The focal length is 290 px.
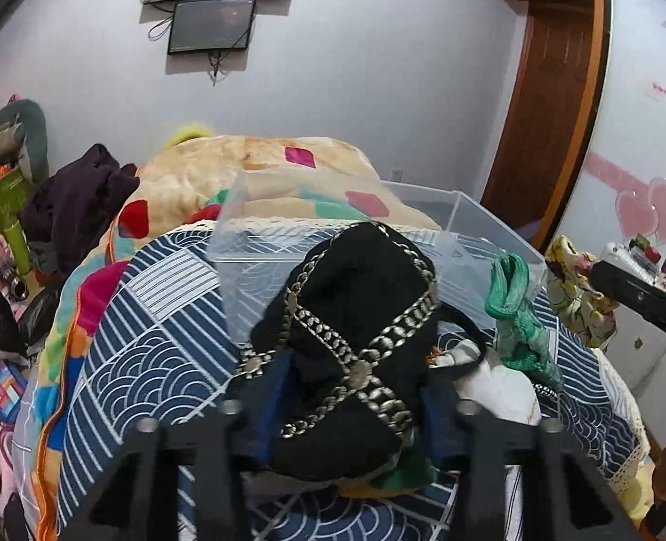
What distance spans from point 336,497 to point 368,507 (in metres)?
0.017

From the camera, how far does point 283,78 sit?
4.035 feet

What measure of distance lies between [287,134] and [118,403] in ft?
5.087

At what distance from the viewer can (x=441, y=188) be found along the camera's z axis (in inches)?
80.75

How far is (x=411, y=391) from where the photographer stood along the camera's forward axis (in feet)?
0.299

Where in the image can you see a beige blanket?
(255,163)

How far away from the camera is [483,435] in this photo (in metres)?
0.059

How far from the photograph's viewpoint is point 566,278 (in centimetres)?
13.9

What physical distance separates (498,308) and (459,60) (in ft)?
6.730

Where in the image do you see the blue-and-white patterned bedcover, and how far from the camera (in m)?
(161,352), 0.164 m

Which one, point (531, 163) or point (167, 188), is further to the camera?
point (531, 163)

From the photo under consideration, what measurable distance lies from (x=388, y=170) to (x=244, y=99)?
101.1 cm

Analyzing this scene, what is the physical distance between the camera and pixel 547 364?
14.6 centimetres

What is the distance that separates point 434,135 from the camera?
1.740 m

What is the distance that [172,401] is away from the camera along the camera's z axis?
13.9 cm

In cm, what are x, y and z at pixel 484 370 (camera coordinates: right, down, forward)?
(8.0, 5.4, 13.3)

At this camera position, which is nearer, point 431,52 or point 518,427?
point 518,427

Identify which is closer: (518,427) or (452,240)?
(518,427)

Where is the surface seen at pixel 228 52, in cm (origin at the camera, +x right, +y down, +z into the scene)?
(-52.6, -105.5, 103.9)
